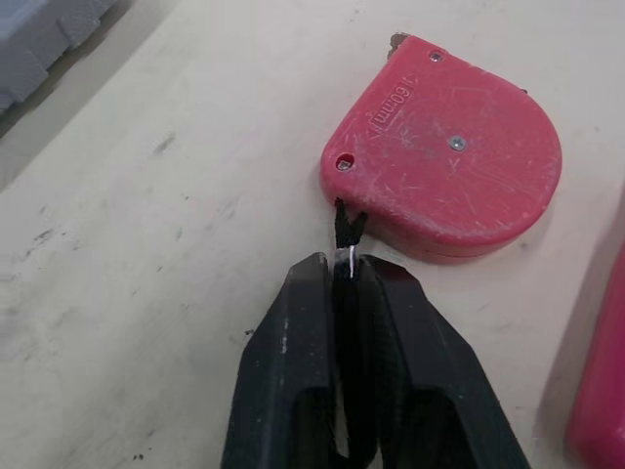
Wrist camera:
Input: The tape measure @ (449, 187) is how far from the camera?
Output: Approximately 9.4 centimeters
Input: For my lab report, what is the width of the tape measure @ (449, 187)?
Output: Approximately 5.5 centimeters
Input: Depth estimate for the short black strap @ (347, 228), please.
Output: Approximately 9.9 centimeters
